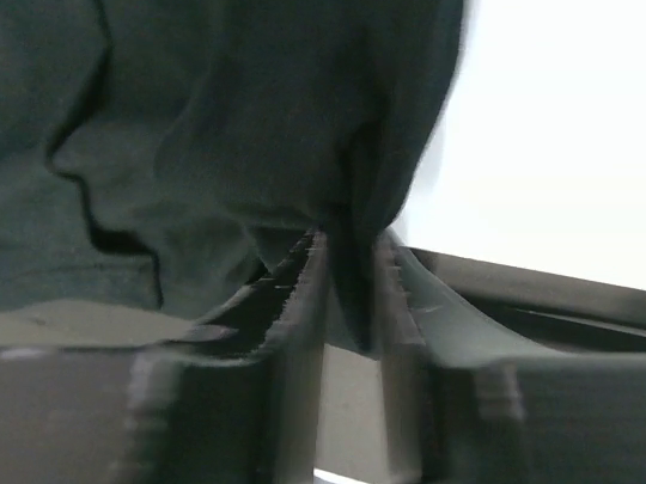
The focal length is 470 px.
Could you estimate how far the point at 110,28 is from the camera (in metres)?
0.193

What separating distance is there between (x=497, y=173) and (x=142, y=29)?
0.154 m

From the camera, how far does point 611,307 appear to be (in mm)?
178

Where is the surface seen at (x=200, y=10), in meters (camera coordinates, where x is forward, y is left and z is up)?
(0.175, 0.047, 0.089)

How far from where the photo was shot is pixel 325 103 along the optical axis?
16.7 cm

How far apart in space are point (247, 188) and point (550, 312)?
5.52 inches

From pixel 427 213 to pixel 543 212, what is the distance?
45mm

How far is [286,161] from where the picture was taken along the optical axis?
171 mm

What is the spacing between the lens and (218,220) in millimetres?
195

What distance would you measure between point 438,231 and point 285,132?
0.074m

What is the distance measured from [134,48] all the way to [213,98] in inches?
1.84

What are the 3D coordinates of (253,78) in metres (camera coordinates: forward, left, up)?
(0.172, 0.026, 0.062)

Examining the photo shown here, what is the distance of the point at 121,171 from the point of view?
21.1 cm

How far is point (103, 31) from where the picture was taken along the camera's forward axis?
194 millimetres

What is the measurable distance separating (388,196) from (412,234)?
3.5 centimetres

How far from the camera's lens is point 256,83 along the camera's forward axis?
0.172 metres

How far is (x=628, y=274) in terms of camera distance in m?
0.167

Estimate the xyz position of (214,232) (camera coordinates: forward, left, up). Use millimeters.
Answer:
(200, 47, 5)
